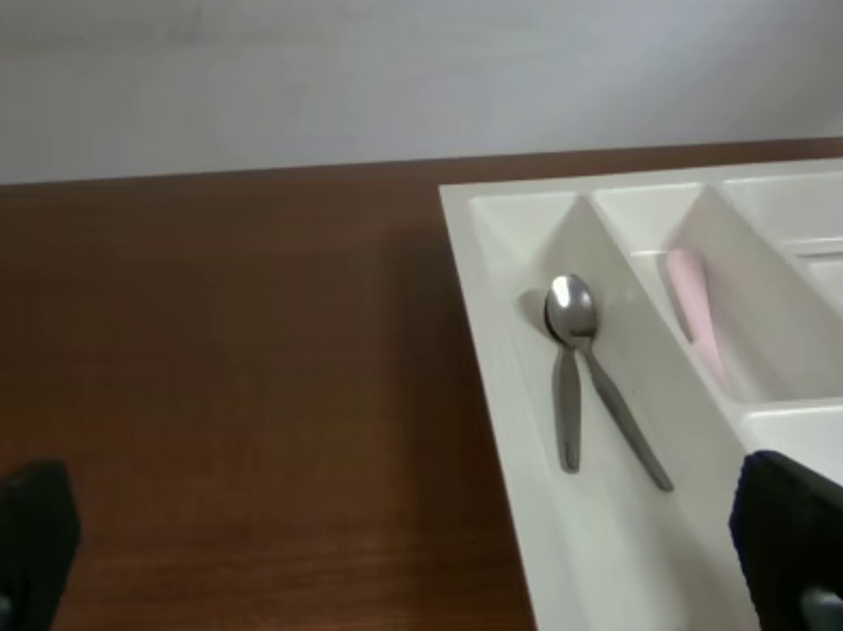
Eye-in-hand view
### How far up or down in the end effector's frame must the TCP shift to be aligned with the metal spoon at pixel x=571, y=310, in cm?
It's 12.9 centimeters down in the gripper's frame.

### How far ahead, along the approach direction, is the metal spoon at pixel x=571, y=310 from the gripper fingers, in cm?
The metal spoon at pixel x=571, y=310: 26.1 centimeters.

